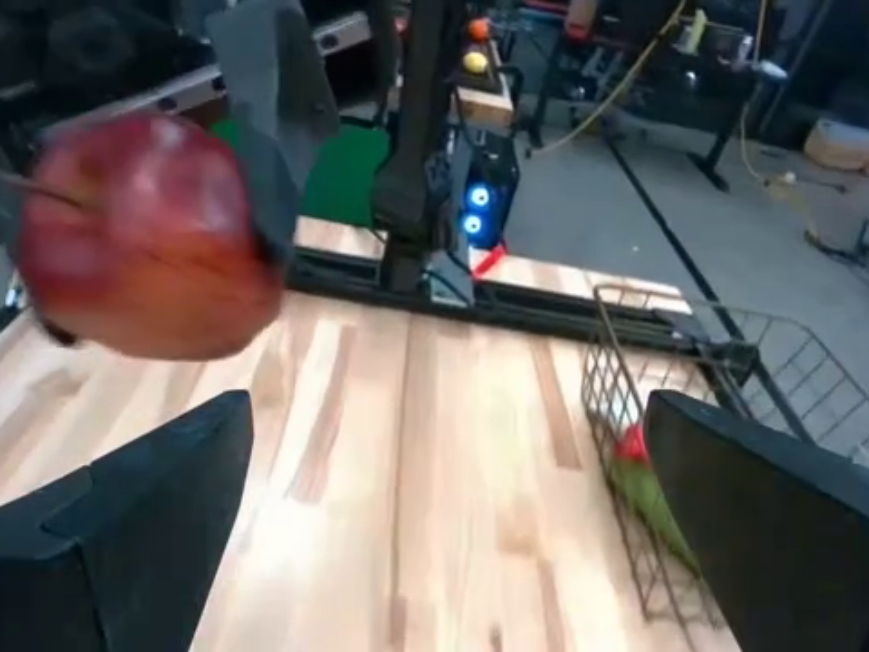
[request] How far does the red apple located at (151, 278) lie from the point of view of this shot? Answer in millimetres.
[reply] 142
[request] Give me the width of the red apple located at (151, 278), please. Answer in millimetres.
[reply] 56
